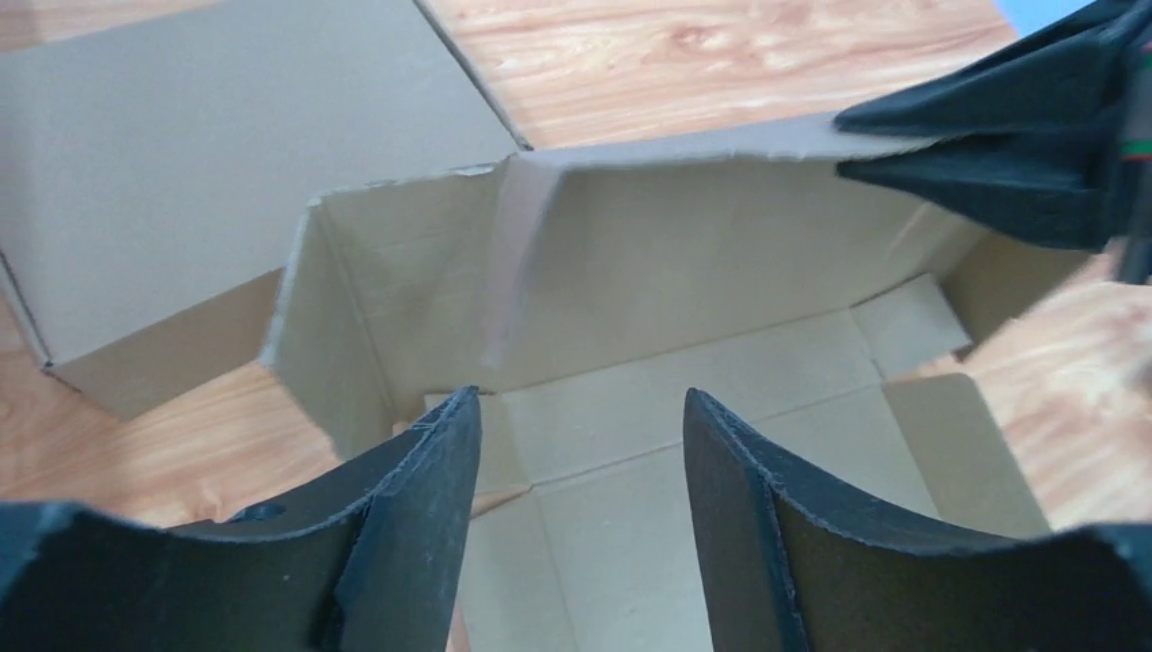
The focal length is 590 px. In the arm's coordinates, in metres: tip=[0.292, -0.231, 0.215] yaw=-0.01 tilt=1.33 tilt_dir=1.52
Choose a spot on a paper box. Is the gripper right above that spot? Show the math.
Paper box: at (637, 270)
Going straight down, the gripper lands at: (522, 511)
Offset right in the picture ≈ 0.043 m
Offset up in the picture ≈ 0.099 m
Picture right, in the arm's axes = (cos(yaw), sin(yaw)) = (cos(-0.01), sin(-0.01)) = (1.000, -0.010)
Picture up, in the arm's axes = (-sin(yaw), cos(yaw)) = (0.010, 1.000)
Move = offset right · picture right + offset up · picture up = 0.043 · (1.000, -0.010) + 0.099 · (0.010, 1.000) = (0.044, 0.099) m
Goal = tip + move = (0.292, -0.231) + (0.044, 0.099) = (0.336, -0.132) m
Distance to move = √(0.044² + 0.099²) = 0.108 m
Lined up (within 0.02 m)? 0.108 ≥ 0.02, so no
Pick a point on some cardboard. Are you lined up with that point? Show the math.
Cardboard: at (197, 116)
Going straight down, the gripper lands at: (522, 511)
Offset right in the picture ≈ -0.192 m
Offset up in the picture ≈ 0.192 m
Picture right, in the arm's axes = (cos(yaw), sin(yaw)) = (cos(-0.01), sin(-0.01)) = (1.000, -0.010)
Picture up, in the arm's axes = (-sin(yaw), cos(yaw)) = (0.010, 1.000)
Move = offset right · picture right + offset up · picture up = -0.192 · (1.000, -0.010) + 0.192 · (0.010, 1.000) = (-0.190, 0.194) m
Goal = tip + move = (0.292, -0.231) + (-0.190, 0.194) = (0.102, -0.037) m
Distance to move = √((-0.190)² + 0.194²) = 0.272 m
Lined up (within 0.02 m)? 0.272 ≥ 0.02, so no
